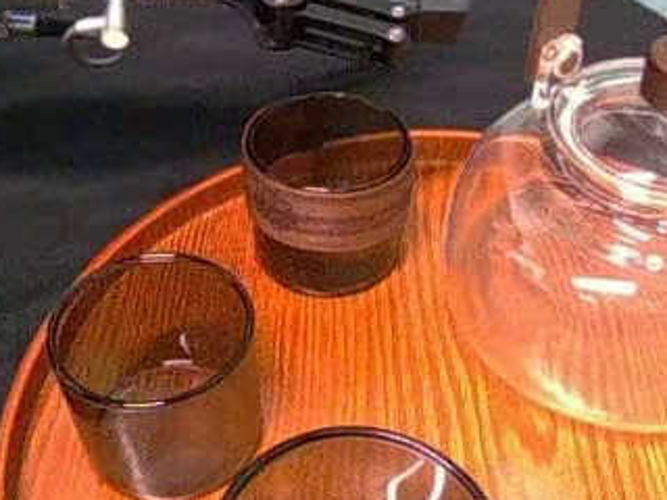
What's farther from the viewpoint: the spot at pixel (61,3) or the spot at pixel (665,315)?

The spot at pixel (61,3)

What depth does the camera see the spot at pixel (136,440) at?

248 millimeters

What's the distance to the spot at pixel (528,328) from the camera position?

287 millimeters

